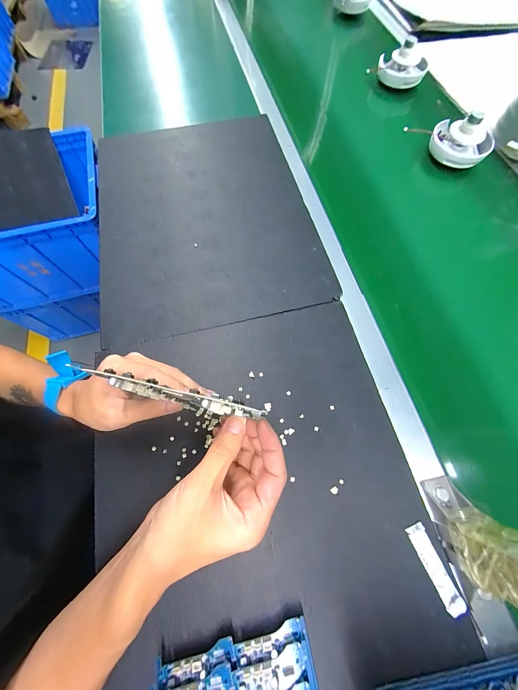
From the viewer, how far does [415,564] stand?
0.26 meters

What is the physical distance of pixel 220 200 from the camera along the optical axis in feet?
1.50

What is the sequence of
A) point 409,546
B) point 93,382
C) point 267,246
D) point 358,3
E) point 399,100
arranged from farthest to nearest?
point 358,3 > point 399,100 > point 267,246 > point 409,546 > point 93,382

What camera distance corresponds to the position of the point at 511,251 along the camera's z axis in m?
0.60

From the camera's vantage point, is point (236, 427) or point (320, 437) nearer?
point (236, 427)

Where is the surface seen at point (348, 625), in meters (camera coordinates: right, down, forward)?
(0.089, 0.278, 0.246)

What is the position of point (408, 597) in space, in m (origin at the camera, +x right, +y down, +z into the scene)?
(0.153, 0.259, 0.254)

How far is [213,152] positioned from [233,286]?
32.6 centimetres

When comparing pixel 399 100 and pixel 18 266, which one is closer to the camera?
pixel 399 100

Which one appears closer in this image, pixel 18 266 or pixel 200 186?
pixel 200 186

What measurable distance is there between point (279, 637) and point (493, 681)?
190 mm

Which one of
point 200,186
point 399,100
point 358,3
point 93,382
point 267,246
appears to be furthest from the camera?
point 358,3

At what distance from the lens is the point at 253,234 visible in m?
0.43

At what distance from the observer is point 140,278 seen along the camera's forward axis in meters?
0.39

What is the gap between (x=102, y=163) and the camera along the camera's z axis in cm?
50.4

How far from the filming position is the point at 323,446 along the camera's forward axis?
30.5 centimetres

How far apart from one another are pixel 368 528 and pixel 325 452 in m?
0.09

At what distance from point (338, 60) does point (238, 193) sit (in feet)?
3.06

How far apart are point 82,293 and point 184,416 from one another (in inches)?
34.80

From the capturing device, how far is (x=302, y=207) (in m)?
0.47

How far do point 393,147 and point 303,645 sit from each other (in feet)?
3.30

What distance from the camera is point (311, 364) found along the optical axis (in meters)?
0.35

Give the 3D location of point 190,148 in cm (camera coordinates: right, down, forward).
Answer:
(-14.2, -41.0, 51.7)
